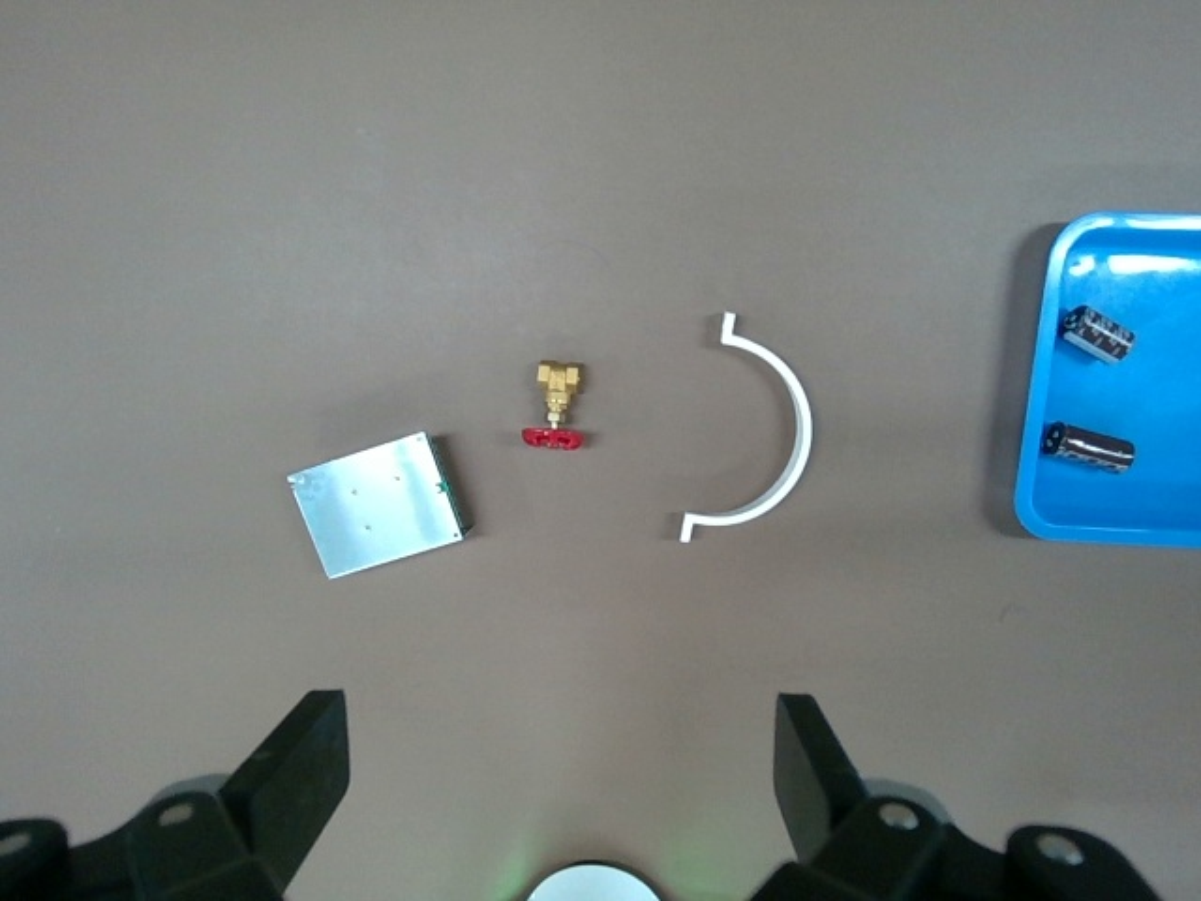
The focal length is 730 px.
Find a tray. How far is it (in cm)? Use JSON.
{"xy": [1128, 263], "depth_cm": 58.5}
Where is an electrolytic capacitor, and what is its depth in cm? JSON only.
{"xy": [1070, 442], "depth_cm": 58.7}
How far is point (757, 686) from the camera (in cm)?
67.2
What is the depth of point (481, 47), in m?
0.588
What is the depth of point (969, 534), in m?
0.635
